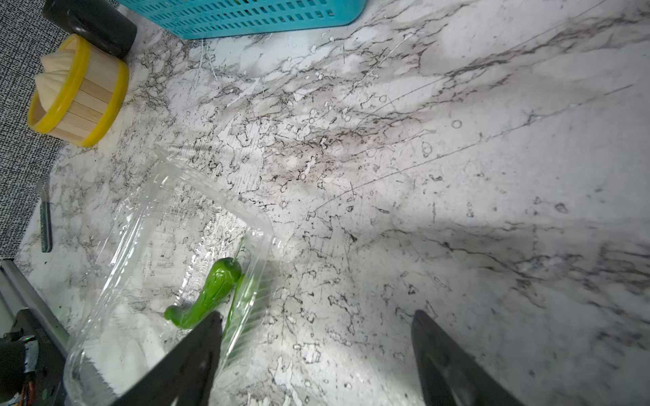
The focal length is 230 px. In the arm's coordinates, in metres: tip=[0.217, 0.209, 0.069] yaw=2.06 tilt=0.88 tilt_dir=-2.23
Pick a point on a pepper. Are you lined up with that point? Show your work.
Pepper: at (224, 274)
Going straight down, the gripper lands at: (358, 310)
Error right in the image ≈ -0.089 m
Error up in the image ≈ 0.019 m
Image right, in the arm's axes = (cos(yaw), sin(yaw)) = (cos(2.06), sin(2.06)) = (-0.470, 0.883)
Image up, in the arm's axes = (-sin(yaw), cos(yaw)) = (-0.883, -0.470)
Move = error right * image right + error up * image up = -0.089 * (-0.470, 0.883) + 0.019 * (-0.883, -0.470) = (0.025, -0.088) m
Target = tip + move = (0.217, 0.209) + (0.025, -0.088) = (0.242, 0.121) m
Length of the move = sqrt(0.025^2 + (-0.088)^2) = 0.091 m
Lined up (within 0.02 m)? 0.091 >= 0.02, so no
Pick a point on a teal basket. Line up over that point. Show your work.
Teal basket: at (199, 19)
Going straight down, the gripper lands at: (358, 310)
Error right in the image ≈ -0.158 m
Error up in the image ≈ 0.277 m
Image right, in the arm's axes = (cos(yaw), sin(yaw)) = (cos(2.06), sin(2.06)) = (-0.470, 0.883)
Image up, in the arm's axes = (-sin(yaw), cos(yaw)) = (-0.883, -0.470)
Move = error right * image right + error up * image up = -0.158 * (-0.470, 0.883) + 0.277 * (-0.883, -0.470) = (-0.170, -0.270) m
Target = tip + move = (0.217, 0.209) + (-0.170, -0.270) = (0.047, -0.061) m
Length of the move = sqrt((-0.170)^2 + (-0.270)^2) = 0.319 m
Lined up to begin with (within 0.02 m)? 0.319 >= 0.02, so no
